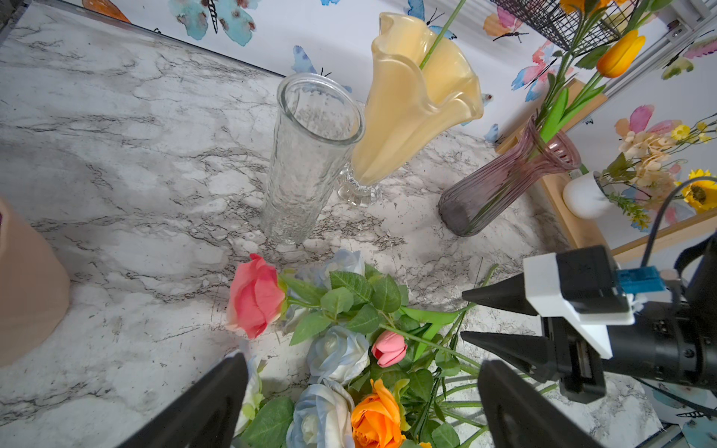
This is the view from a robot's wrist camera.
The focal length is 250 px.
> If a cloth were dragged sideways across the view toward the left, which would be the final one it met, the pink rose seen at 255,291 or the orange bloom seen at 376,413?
the pink rose
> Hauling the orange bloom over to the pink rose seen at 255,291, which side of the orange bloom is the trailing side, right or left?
right
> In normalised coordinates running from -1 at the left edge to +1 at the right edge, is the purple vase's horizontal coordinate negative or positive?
positive
